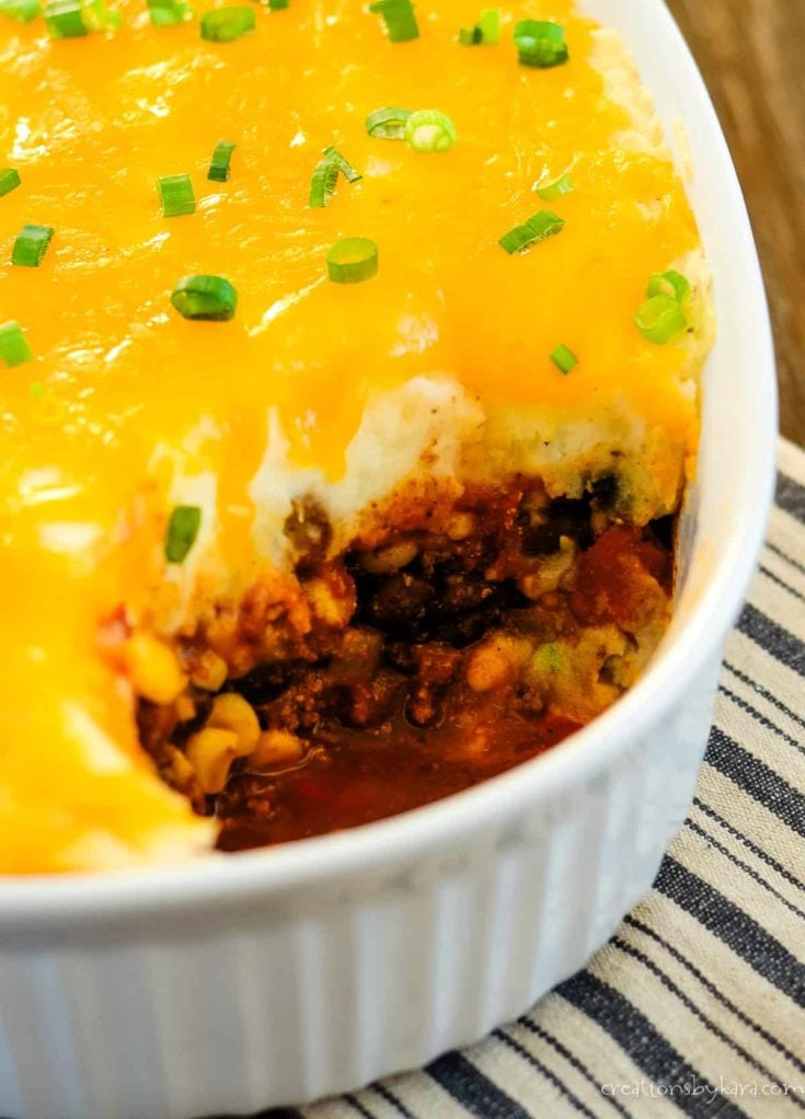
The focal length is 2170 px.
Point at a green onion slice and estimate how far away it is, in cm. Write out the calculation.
Pixel: (532, 232)
Edges: (501, 247), (563, 218)
Span in the image = √((563 - 501)² + (247 - 218)²) = 68 px
Actual span ≈ 1.1 cm
Depth = focal length × actual span / span in the image = 2170 × 1.1 / 68 = 35.1 cm
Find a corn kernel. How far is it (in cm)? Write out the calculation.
Pixel: (213, 757)
Edges: (208, 793), (216, 726)
Span in the image = √((216 - 208)² + (793 - 726)²) = 67 px
Actual span ≈ 1.0 cm
Depth = focal length × actual span / span in the image = 2170 × 1.0 / 67 = 32.4 cm
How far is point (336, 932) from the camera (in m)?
0.287
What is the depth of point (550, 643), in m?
0.366
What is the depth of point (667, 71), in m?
0.381
